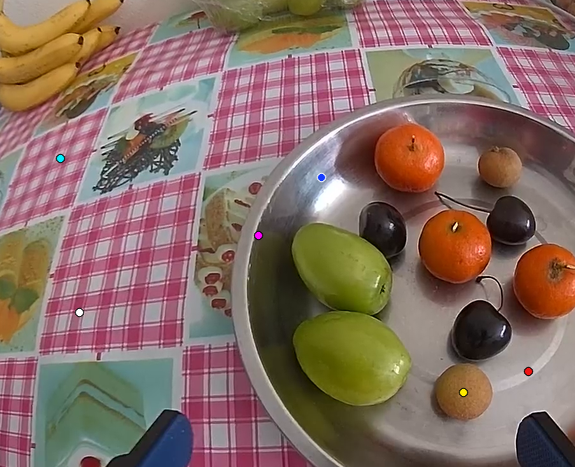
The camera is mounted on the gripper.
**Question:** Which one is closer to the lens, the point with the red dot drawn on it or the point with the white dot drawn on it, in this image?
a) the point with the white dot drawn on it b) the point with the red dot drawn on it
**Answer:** b

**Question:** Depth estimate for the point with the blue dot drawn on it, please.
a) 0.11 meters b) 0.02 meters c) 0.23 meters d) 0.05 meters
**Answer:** c

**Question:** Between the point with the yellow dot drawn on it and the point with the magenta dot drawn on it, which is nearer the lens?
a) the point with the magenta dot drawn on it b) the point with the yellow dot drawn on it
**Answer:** b

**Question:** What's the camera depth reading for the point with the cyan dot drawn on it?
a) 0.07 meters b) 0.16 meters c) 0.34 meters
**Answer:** c

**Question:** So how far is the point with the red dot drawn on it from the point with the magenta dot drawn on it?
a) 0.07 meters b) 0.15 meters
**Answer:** b

